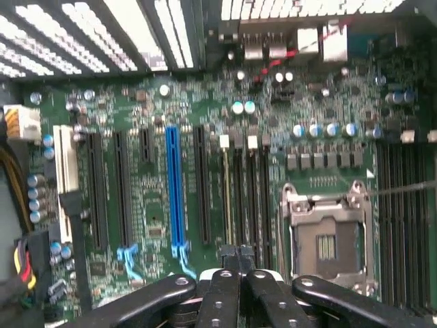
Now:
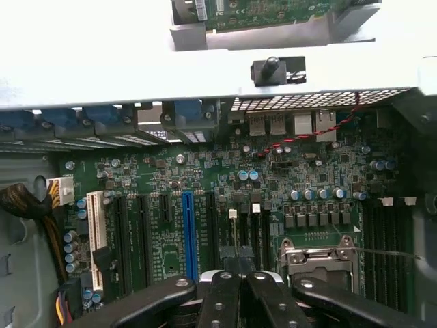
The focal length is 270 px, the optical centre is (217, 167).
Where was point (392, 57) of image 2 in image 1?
out of view
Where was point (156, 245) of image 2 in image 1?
[136, 192]
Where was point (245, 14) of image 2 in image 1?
out of view
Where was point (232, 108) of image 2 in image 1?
[222, 16]
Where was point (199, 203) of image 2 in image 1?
[186, 142]
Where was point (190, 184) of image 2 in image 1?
[175, 120]
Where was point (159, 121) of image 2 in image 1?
out of view
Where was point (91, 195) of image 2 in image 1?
[59, 129]
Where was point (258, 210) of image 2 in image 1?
[255, 146]
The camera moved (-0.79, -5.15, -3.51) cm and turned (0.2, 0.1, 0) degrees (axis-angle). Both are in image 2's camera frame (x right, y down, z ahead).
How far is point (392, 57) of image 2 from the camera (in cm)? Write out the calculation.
Same point in image 1: out of view, so can't triangulate
Estimated depth: about 9.5 cm
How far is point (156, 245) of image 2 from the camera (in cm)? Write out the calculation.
Same point in image 1: (136, 192)
Lens distortion: small
Corrected for the turn = (136, 192) rotated by (-0.2, -0.1, 0) degrees = (135, 193)
Disparity in y = 193 - 245 = -52 px
Pixels from centre = 193 - 167 = 26 px
Depth = (focal length * move down - pixels from centre * move ahead) / disparity = (270 * (-5.15) - 26 * (-3.51)) / (-52) = (-1390.5 - (-91.26)) / (-52) = -1299.24 / (-52) = 25.0 cm
